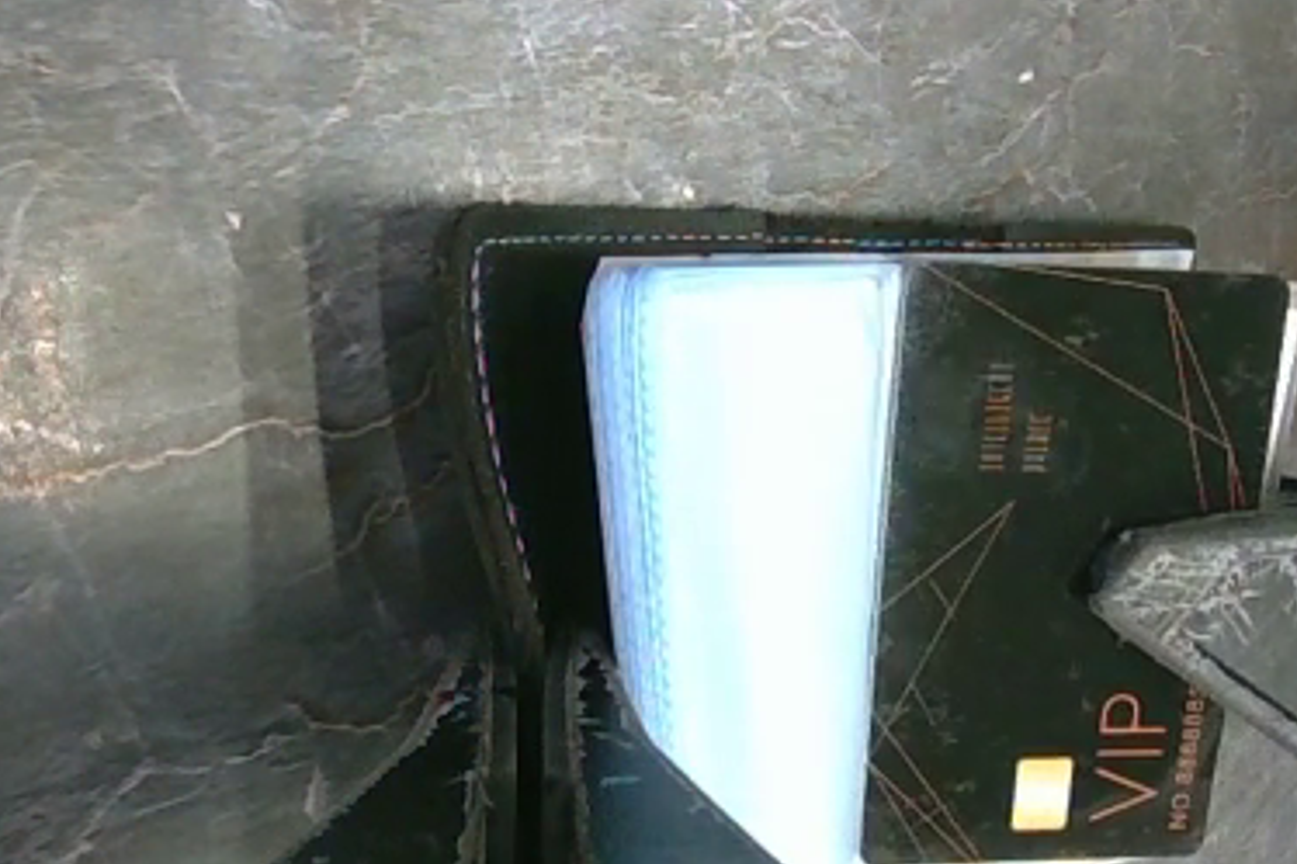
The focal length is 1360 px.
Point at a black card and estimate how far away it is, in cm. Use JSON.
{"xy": [1073, 404], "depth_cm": 18.2}
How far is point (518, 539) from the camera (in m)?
0.15
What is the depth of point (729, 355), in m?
0.14
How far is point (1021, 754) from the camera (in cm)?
19.1
